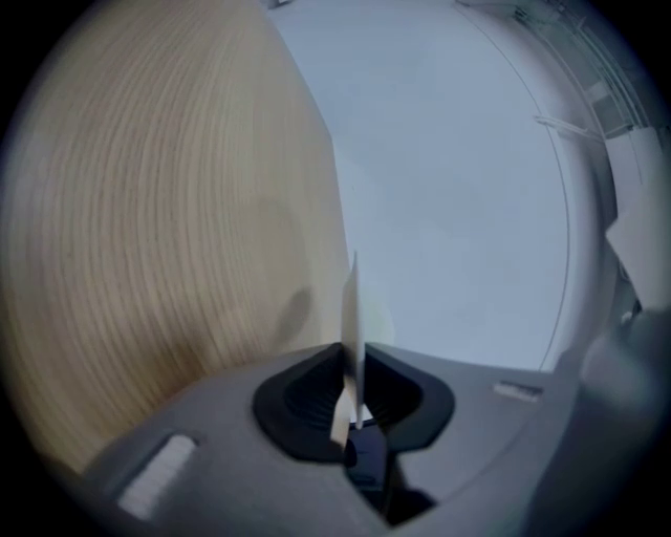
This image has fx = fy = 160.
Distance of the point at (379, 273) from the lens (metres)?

0.640

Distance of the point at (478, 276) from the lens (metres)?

0.583

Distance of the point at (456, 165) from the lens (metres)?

0.514

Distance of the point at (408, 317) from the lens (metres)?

0.661

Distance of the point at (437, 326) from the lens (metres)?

0.652

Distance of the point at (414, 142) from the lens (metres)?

0.524

